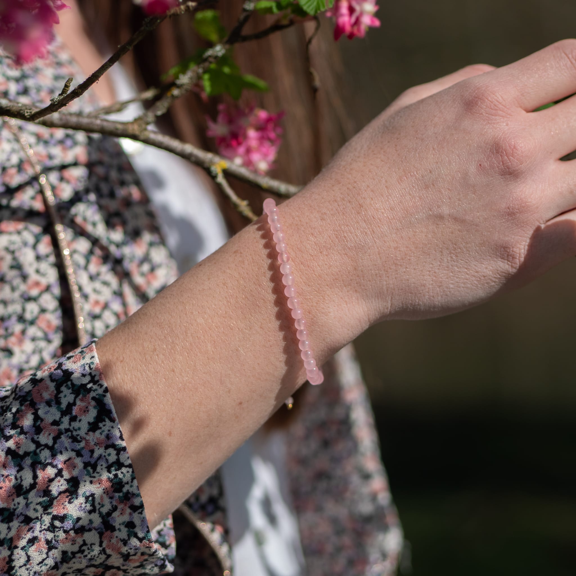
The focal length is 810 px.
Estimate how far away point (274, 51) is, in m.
0.387
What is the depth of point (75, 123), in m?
0.254
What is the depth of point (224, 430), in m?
0.248
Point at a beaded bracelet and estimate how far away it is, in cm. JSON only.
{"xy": [292, 295], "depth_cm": 24.2}
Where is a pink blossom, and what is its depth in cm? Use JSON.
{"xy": [247, 136], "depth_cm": 34.1}
